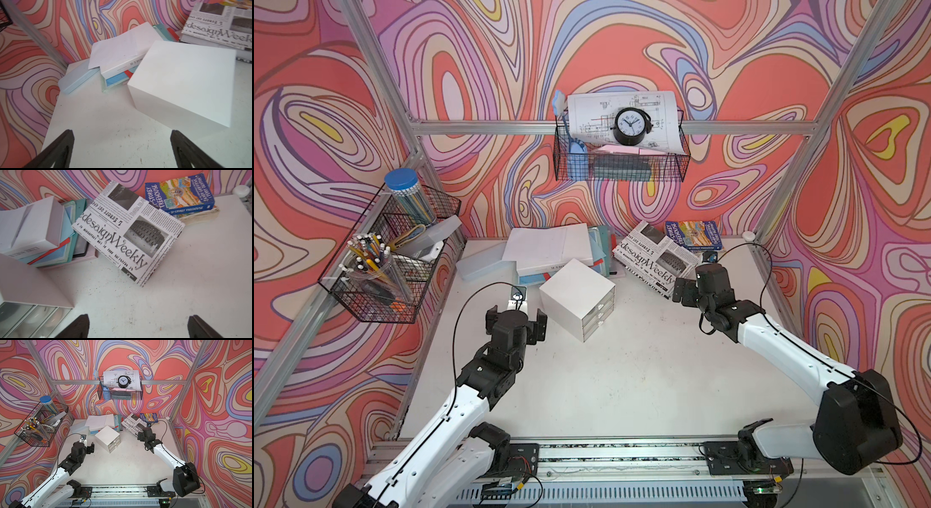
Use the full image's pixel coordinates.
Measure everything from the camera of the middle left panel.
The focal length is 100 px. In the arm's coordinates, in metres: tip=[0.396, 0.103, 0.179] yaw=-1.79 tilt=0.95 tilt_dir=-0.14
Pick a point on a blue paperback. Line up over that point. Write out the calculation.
Blue paperback: pixel (180, 195)
Spot straight below the gripper: (149, 321)
Error right in the picture ≈ 0.112 m
Error up in the picture ≈ 0.331 m
Picture right, in the arm's axes = (cos(yaw), sin(yaw)) = (cos(-1.79), sin(-1.79)) = (-0.217, -0.976)
Picture up, in the arm's axes = (-sin(yaw), cos(yaw)) = (0.976, -0.217)
Move = error right × picture right + error up × picture up = 0.112 × (-0.217, -0.976) + 0.331 × (0.976, -0.217) = (0.299, -0.181) m
New position = tip + move = (0.396, 0.103) + (0.299, -0.181) = (0.695, -0.078) m
Distance to move = √(0.299² + (-0.181)²) = 0.350 m
Lined up before the move (within 0.02 m)? 0.350 ≥ 0.02, so no
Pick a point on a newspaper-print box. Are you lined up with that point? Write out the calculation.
Newspaper-print box: pixel (125, 234)
Spot straight below the gripper: (149, 321)
Error right in the picture ≈ -0.053 m
Error up in the picture ≈ 0.188 m
Picture right, in the arm's axes = (cos(yaw), sin(yaw)) = (cos(-1.79), sin(-1.79)) = (-0.217, -0.976)
Picture up, in the arm's axes = (-sin(yaw), cos(yaw)) = (0.976, -0.217)
Move = error right × picture right + error up × picture up = -0.053 × (-0.217, -0.976) + 0.188 × (0.976, -0.217) = (0.195, 0.011) m
New position = tip + move = (0.396, 0.103) + (0.195, 0.011) = (0.591, 0.114) m
Distance to move = √(0.195² + 0.011²) = 0.195 m
Lined up (within 0.02 m)? 0.195 ≥ 0.02, so no
